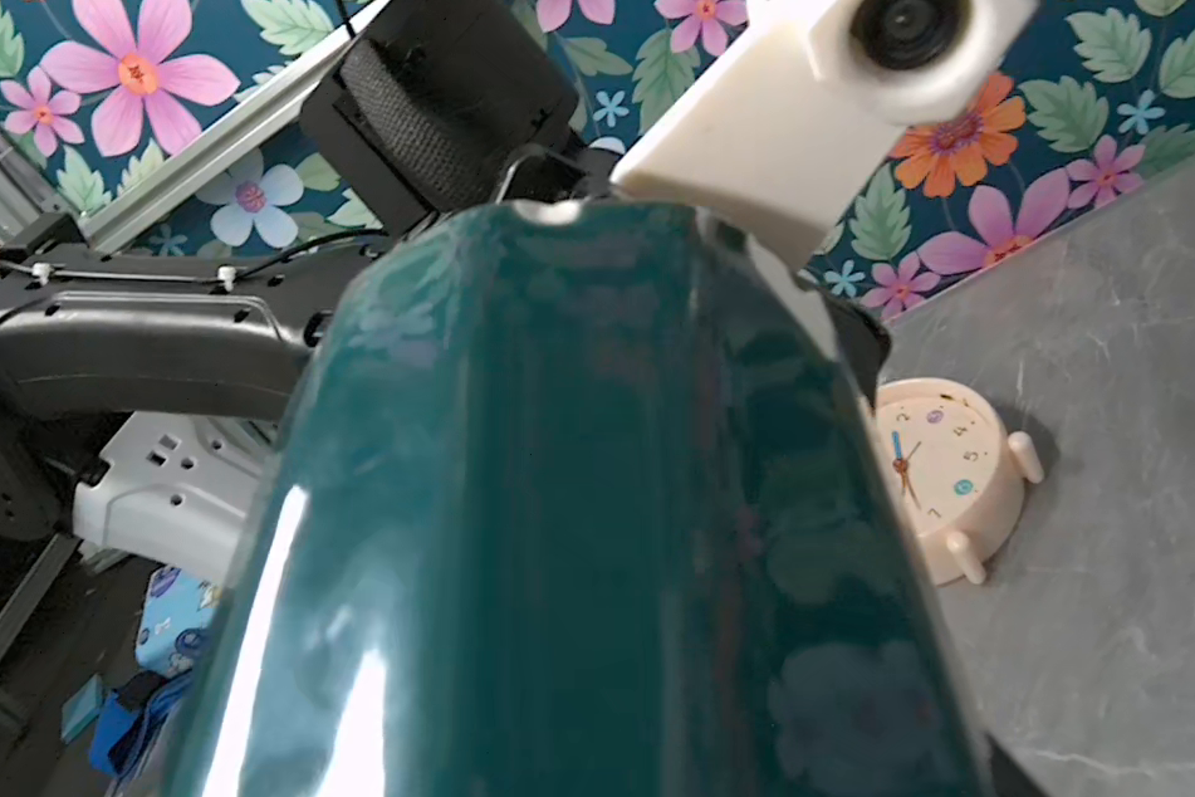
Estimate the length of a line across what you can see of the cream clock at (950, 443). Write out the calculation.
True size ≈ 11.1 cm
Opposite edges: (921, 379), (997, 547)
Size in pixels = √((997 − 921)² + (547 − 379)²) = 184 px
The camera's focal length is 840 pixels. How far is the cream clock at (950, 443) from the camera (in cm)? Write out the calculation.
Depth = focal length × true size ÷ size in pixels = 840 × 11.1 ÷ 184 = 50.7 cm
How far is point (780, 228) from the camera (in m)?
0.194
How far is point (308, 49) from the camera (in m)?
0.624
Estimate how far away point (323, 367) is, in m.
0.093
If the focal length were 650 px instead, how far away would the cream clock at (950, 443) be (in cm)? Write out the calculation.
Depth = focal length × true size ÷ size in pixels = 650 × 11.1 ÷ 184 = 39.2 cm
